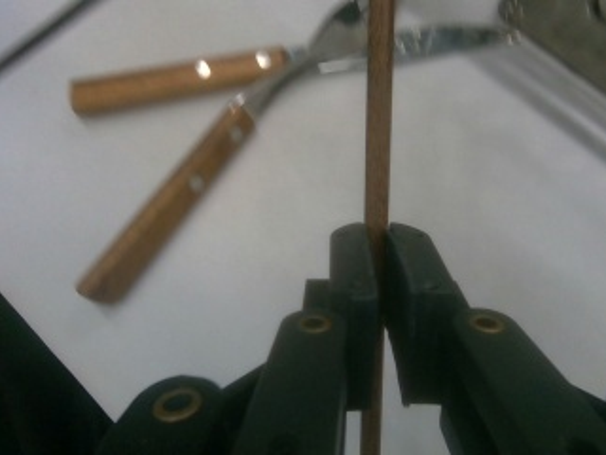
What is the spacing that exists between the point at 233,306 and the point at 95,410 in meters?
0.067

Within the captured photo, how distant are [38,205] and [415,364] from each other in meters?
0.185

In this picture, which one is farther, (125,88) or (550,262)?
(125,88)

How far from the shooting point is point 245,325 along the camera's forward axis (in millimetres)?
170

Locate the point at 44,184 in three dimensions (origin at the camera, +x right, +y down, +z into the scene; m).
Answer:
(-0.116, -0.019, 0.195)

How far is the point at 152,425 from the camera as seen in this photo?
0.177 feet

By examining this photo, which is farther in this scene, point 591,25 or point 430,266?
point 591,25

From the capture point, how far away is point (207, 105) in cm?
19.3

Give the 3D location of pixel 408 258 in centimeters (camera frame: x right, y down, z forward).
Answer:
(2.2, 0.6, 8.3)

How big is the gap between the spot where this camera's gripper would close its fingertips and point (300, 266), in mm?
65

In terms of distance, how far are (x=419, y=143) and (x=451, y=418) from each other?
0.131m

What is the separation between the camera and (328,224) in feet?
0.572

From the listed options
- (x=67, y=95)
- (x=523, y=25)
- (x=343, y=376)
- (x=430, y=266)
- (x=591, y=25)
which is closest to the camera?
(x=343, y=376)

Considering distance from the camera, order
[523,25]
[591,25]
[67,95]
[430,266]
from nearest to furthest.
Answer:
[430,266] < [591,25] < [523,25] < [67,95]

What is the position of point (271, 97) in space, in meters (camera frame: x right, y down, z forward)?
(-0.013, -0.058, 0.185)

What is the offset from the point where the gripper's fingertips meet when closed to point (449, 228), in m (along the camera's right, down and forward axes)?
(0.043, -0.006, 0.056)

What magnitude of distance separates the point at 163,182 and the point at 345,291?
0.445ft

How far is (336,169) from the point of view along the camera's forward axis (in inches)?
7.05

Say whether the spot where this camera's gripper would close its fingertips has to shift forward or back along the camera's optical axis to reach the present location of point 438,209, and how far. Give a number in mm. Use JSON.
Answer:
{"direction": "forward", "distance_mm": 58}

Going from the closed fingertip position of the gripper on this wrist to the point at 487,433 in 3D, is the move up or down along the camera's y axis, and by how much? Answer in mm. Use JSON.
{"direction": "down", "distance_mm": 21}

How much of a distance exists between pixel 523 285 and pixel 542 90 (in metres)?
0.088

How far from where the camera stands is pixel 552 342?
0.500 ft

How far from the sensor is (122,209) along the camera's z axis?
0.615 ft

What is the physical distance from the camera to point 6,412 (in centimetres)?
17.4

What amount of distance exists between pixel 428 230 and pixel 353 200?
0.112 feet

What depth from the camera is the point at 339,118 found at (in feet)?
0.603

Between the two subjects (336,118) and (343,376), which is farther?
(336,118)
